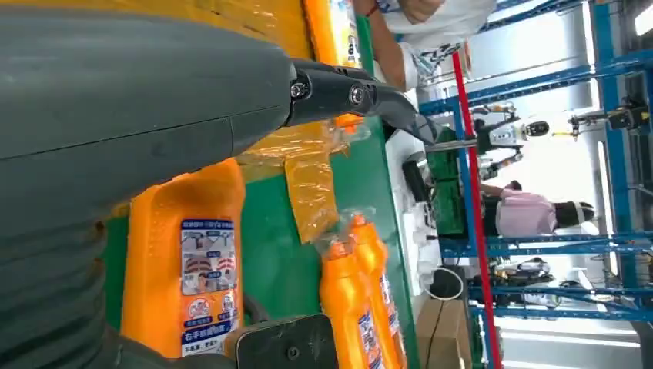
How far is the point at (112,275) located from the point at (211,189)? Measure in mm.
95 millimeters
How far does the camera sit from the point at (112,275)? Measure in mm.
241 millimeters
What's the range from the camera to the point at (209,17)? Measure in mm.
349 millimeters
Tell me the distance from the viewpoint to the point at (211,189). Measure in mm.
277 millimeters
